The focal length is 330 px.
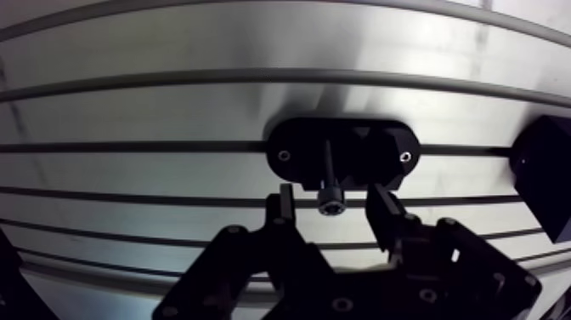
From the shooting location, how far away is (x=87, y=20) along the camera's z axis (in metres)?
0.167

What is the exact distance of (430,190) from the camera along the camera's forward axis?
23.6 cm

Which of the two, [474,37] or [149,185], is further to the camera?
[149,185]

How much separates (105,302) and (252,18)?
1.160ft

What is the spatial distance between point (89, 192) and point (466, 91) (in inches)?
12.01

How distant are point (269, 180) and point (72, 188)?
0.173m

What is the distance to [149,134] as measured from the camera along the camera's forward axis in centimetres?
21.4

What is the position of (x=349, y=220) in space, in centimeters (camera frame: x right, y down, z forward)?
(6.1, 4.6, 25.5)

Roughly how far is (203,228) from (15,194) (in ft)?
0.678

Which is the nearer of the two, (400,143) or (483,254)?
(483,254)

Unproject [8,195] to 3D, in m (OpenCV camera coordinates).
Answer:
(-0.277, 0.033, 0.258)

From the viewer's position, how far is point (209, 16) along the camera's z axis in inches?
6.65

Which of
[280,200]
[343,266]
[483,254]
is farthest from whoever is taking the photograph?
[343,266]

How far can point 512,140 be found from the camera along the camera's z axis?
0.207 meters

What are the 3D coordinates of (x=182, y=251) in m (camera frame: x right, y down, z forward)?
(-0.083, 0.080, 0.283)

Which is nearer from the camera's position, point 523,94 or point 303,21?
point 303,21

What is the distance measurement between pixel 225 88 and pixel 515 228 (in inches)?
12.10

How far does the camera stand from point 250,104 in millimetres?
201

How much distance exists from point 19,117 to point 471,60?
33.9 centimetres

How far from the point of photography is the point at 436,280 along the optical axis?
0.086m

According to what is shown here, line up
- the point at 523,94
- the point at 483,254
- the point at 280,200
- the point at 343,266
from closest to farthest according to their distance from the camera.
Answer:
the point at 483,254 → the point at 280,200 → the point at 523,94 → the point at 343,266

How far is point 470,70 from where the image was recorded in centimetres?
17.8

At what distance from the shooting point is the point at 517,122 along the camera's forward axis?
0.651ft
